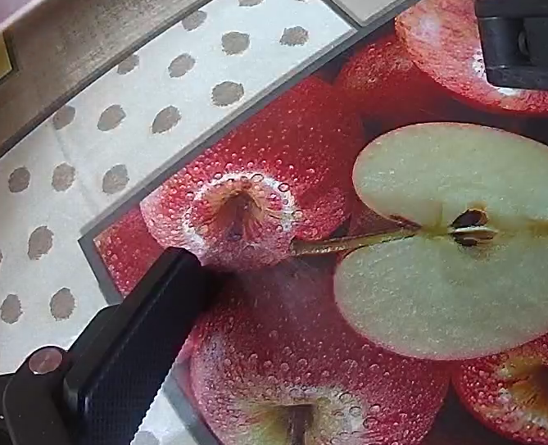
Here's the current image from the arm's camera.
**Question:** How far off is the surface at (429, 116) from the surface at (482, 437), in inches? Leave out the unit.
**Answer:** 3.2

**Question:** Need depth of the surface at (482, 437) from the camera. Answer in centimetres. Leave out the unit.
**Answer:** 9.2

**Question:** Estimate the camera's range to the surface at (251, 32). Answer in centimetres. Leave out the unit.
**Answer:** 15.3

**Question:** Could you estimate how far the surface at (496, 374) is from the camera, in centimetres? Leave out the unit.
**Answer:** 9.6

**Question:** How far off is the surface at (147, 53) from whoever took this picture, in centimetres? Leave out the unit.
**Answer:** 15.9

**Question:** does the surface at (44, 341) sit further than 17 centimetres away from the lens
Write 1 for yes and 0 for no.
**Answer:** 0

